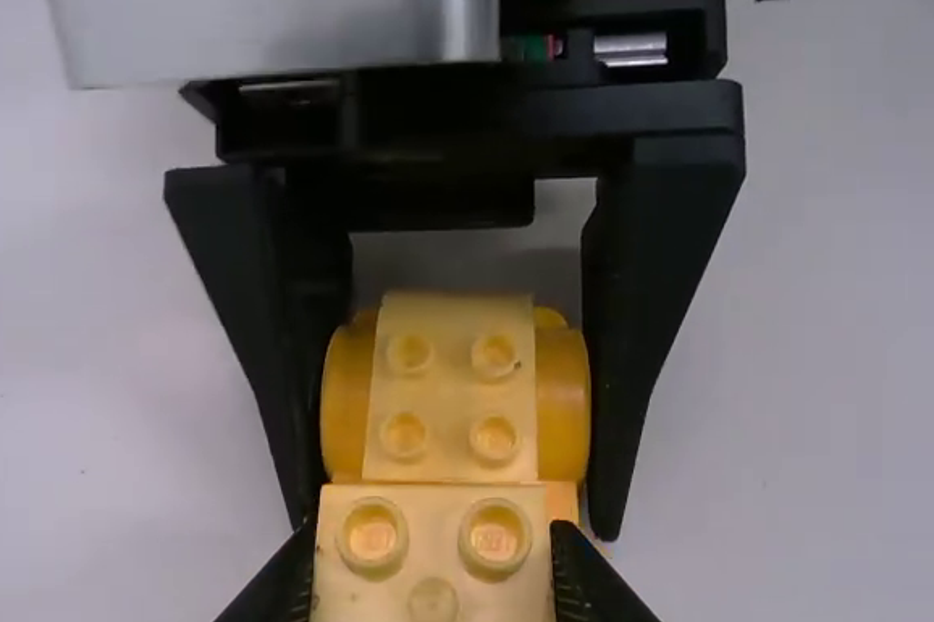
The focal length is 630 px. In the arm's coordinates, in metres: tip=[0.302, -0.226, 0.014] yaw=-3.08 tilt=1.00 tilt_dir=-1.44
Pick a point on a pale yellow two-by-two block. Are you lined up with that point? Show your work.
Pale yellow two-by-two block: pixel (433, 605)
Going straight down, the gripper lands at: (434, 561)
Offset right in the image ~ 0.002 m
Offset up in the image ~ -0.007 m
Image right, in the arm's axes = (cos(yaw), sin(yaw)) = (cos(-3.08), sin(-3.08)) = (-0.998, -0.062)
Image up, in the arm's axes = (-sin(yaw), cos(yaw)) = (0.062, -0.998)
Move = offset right * image right + offset up * image up = 0.002 * (-0.998, -0.062) + (-0.007) * (0.062, -0.998) = (-0.002, 0.007) m
New position = tip + move = (0.302, -0.226) + (-0.002, 0.007) = (0.300, -0.219) m
Distance to move = sqrt((-0.002)**2 + 0.007**2) = 0.007 m
Lined up (within 0.02 m)? 0.007 < 0.02, so yes
